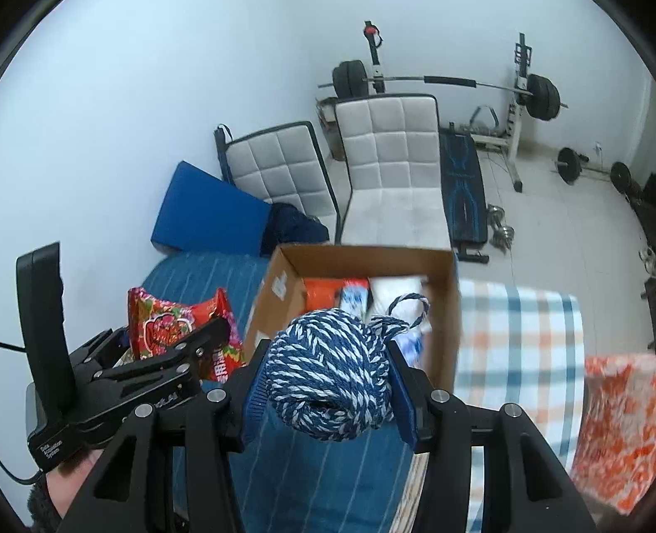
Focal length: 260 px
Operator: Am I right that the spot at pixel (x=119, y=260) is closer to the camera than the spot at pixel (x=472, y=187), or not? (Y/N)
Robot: Y
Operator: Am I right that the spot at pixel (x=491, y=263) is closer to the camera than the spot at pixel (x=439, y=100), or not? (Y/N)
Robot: Y
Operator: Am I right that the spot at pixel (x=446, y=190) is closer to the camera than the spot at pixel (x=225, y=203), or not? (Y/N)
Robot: N
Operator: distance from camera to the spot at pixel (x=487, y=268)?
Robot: approximately 1.159 m
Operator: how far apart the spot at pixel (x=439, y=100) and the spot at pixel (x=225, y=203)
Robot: approximately 1.653 m
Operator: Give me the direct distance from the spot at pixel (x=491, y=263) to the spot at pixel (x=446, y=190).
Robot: approximately 0.484 m
